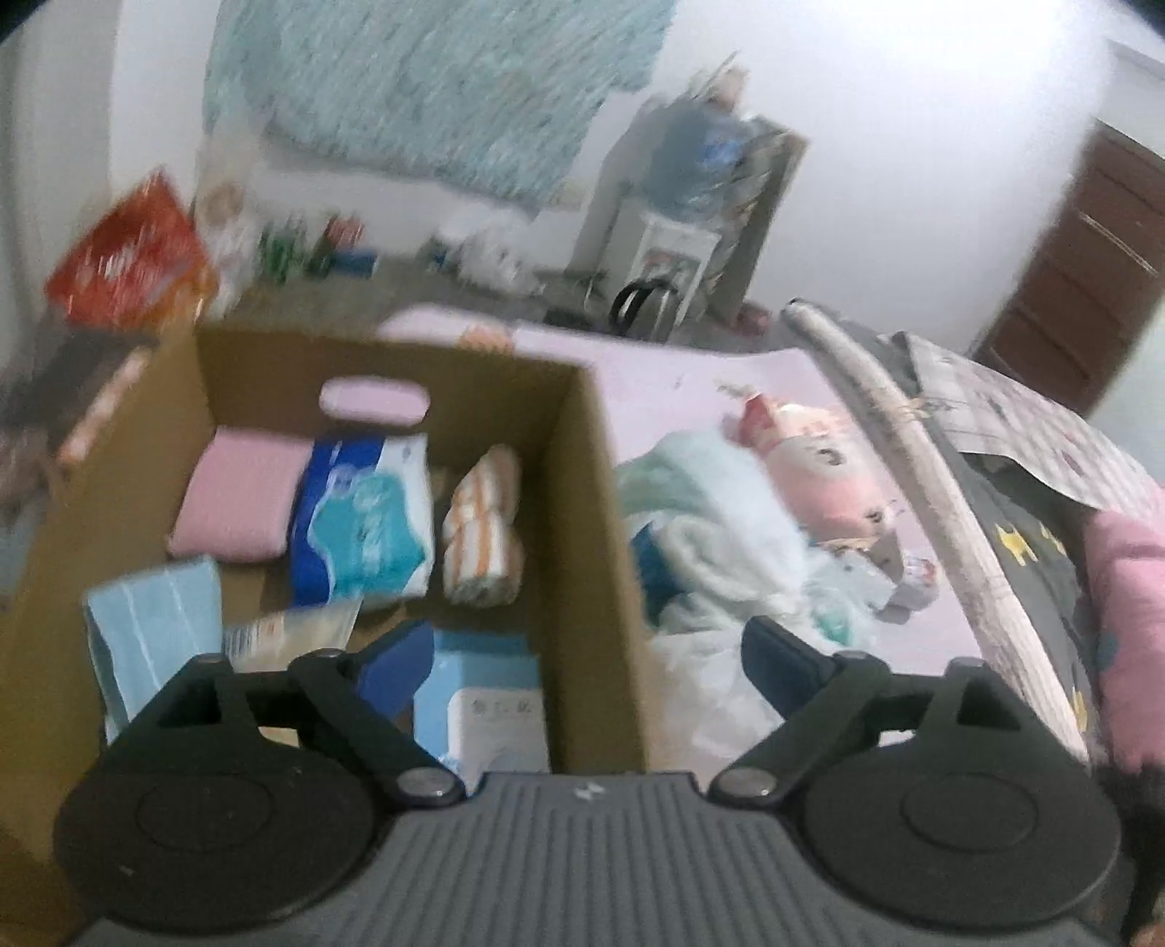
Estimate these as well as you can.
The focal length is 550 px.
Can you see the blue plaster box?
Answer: Yes
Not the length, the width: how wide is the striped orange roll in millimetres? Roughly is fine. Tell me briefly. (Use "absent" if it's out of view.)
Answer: About 46 mm.
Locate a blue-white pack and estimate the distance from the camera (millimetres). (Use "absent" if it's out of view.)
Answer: [365, 525], 303 mm
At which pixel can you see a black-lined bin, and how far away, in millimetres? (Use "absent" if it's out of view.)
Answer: absent
